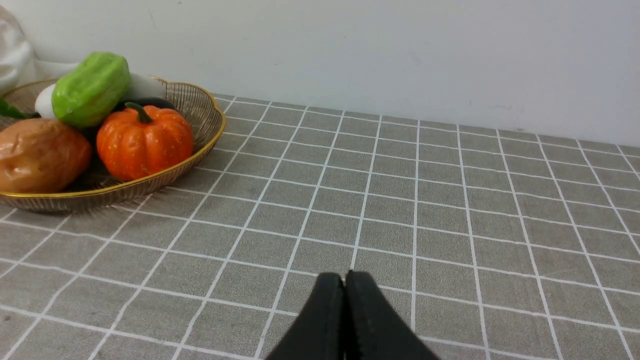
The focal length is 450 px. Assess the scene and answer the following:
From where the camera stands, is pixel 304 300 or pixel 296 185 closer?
pixel 304 300

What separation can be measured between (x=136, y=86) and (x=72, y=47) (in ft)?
0.685

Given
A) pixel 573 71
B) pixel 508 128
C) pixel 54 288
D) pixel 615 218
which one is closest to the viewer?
pixel 54 288

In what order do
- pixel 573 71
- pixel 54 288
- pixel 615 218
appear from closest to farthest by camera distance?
1. pixel 54 288
2. pixel 615 218
3. pixel 573 71

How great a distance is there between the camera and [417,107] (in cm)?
55.6

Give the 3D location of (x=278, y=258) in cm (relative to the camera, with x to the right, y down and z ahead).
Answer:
(-3.9, 5.4, 34.4)

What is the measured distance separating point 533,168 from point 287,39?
312mm

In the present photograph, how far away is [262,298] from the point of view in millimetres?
310

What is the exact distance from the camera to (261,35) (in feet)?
1.771

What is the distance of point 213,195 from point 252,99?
0.705ft

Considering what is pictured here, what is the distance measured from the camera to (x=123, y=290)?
1.022ft

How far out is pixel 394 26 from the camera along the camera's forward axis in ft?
1.651

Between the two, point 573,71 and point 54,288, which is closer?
point 54,288

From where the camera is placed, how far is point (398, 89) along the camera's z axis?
548mm

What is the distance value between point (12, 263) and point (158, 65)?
34.1 cm

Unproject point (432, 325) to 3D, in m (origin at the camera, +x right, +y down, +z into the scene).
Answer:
(0.068, 0.091, 0.301)

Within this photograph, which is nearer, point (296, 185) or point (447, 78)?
point (296, 185)

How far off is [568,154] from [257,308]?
1.292 ft

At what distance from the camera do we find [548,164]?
0.489 meters

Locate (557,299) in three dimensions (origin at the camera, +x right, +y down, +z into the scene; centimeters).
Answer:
(16.3, 8.0, 32.6)

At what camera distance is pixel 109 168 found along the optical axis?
399mm

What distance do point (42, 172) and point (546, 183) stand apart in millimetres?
454

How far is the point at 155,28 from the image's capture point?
0.560m
